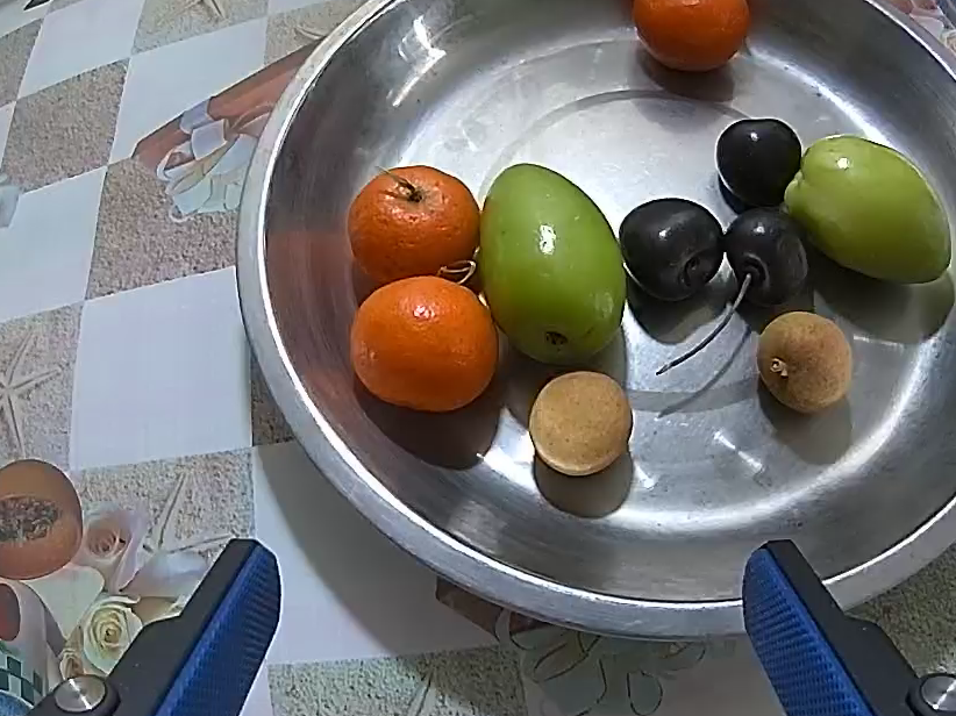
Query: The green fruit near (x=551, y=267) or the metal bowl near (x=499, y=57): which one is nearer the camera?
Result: green fruit
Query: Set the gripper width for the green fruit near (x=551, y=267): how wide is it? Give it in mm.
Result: 35
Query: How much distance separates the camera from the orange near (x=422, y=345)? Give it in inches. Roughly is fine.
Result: 7
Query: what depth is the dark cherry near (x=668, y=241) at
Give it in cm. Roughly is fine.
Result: 18
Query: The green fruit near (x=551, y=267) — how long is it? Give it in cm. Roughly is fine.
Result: 5
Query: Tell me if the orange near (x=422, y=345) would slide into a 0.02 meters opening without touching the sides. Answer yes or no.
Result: no
